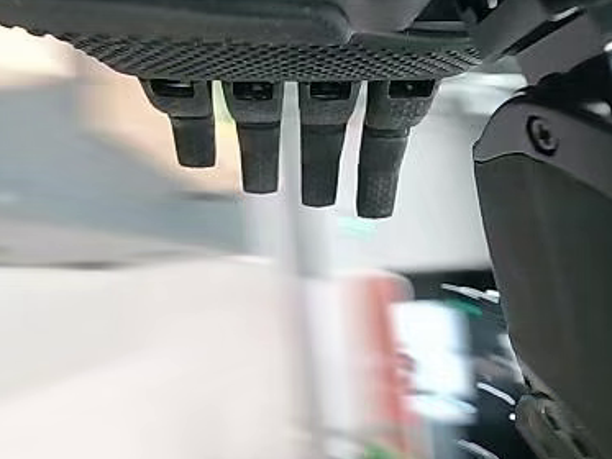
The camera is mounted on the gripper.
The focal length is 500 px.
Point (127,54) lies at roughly 0.08 m from the camera.
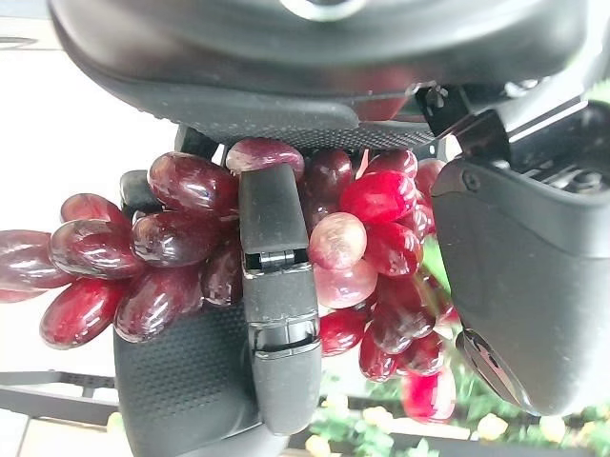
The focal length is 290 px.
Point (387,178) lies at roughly 0.09 m from the camera.
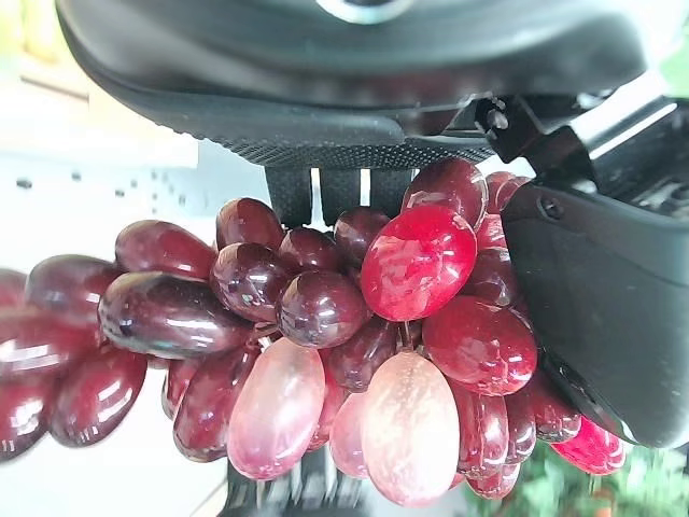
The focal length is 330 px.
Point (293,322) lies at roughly 0.07 m from the camera.
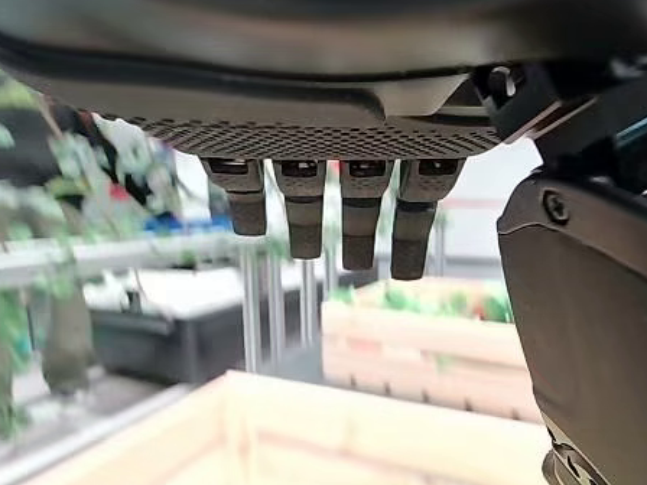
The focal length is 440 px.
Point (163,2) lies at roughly 0.05 m from the camera.
